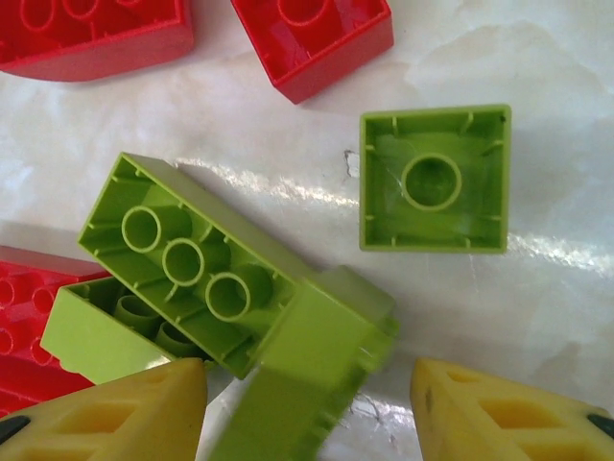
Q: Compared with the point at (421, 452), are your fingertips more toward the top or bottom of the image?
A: Top
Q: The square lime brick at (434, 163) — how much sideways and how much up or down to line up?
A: Right: 29 millimeters; up: 49 millimeters
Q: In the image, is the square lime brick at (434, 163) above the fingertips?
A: Yes
